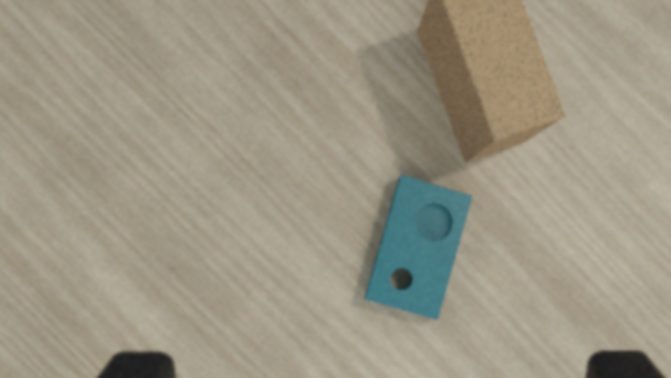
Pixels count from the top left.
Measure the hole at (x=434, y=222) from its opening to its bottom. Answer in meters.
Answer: 0.005
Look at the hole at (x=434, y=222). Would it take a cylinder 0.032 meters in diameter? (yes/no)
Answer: no
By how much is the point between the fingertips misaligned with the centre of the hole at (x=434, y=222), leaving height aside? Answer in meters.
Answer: 0.058
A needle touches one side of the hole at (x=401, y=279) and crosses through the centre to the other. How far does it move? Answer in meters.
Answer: 0.011
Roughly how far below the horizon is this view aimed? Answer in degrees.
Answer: 84
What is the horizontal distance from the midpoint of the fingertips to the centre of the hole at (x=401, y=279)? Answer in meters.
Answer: 0.029
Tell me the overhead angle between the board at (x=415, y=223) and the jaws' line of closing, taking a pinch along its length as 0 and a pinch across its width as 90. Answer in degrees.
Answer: 74
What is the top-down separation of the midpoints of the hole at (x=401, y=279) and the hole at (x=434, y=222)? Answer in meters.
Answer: 0.033
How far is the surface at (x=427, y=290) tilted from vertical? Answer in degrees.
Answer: 90
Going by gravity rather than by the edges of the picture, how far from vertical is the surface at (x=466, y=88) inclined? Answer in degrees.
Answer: 1
